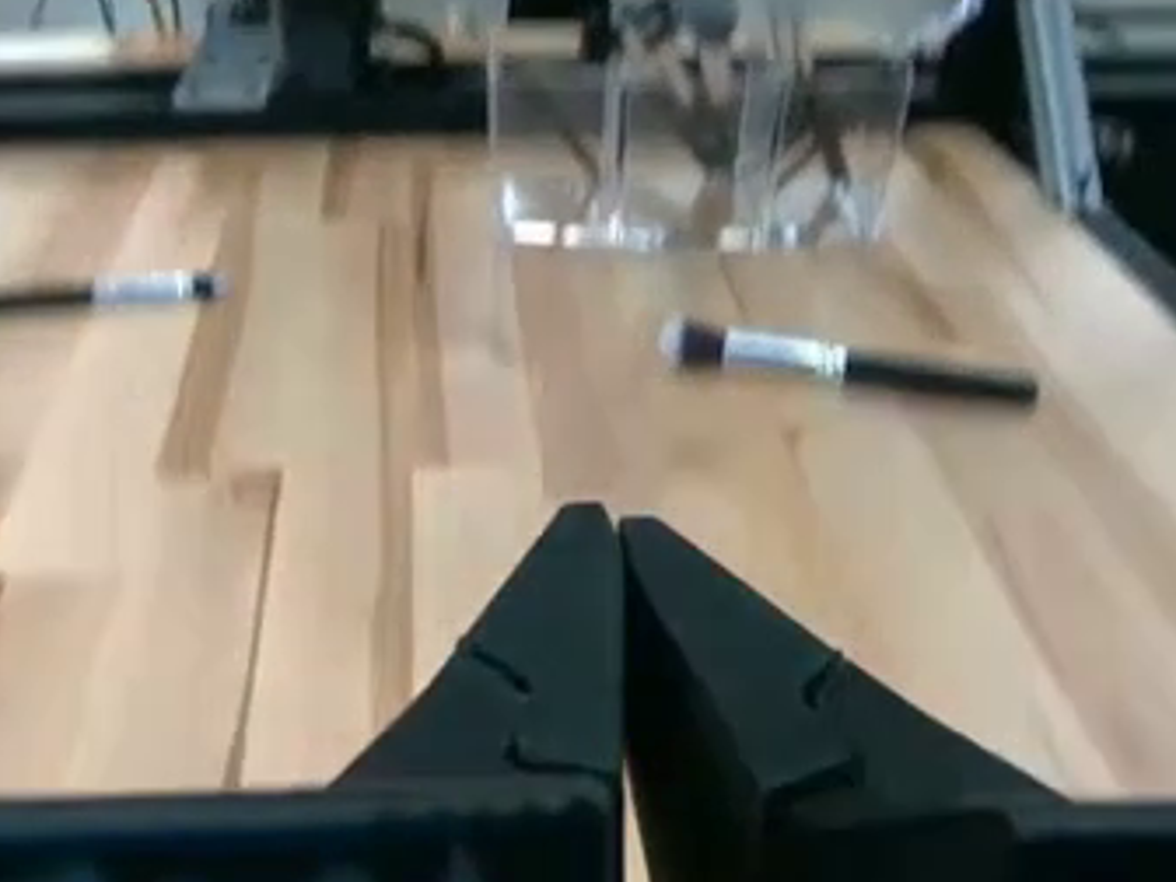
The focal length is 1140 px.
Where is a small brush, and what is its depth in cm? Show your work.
Pixel: (698, 348)
Edges: (662, 342), (1034, 382)
Size in the image = √((1034 − 662)² + (382 − 342)²) = 374 px
Real size ≈ 13.8 cm
Distance = focal length × real size ÷ size in the image = 1140 × 13.8 ÷ 374 = 42.1 cm
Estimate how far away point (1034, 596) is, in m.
0.340
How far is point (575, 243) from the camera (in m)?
0.522
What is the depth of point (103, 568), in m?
0.345
